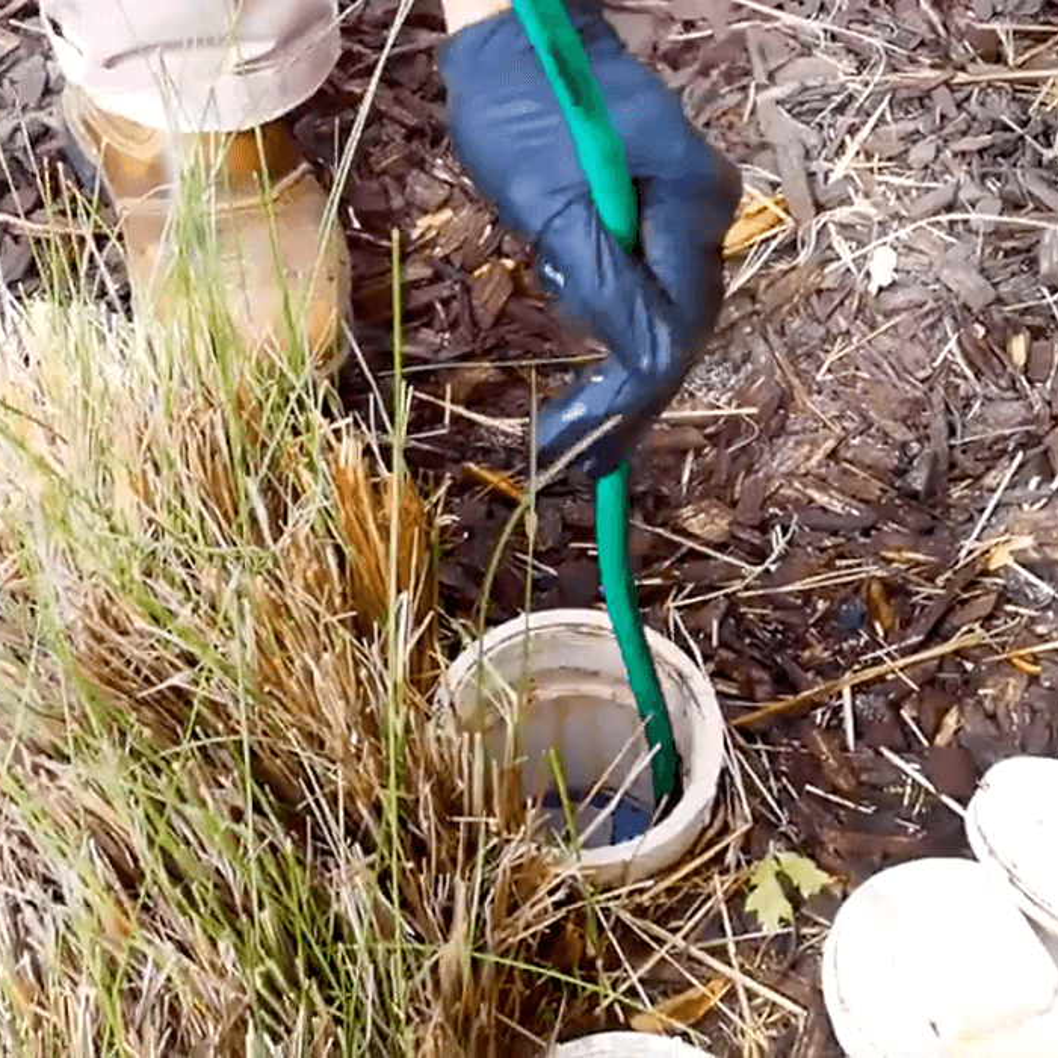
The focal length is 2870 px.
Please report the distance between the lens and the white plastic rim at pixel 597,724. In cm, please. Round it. Approximately 130 cm
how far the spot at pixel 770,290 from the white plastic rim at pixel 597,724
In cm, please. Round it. Approximately 28 cm
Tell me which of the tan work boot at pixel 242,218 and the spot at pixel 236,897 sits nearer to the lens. The spot at pixel 236,897
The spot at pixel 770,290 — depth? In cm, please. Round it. Approximately 144 cm
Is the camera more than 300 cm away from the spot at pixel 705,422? No
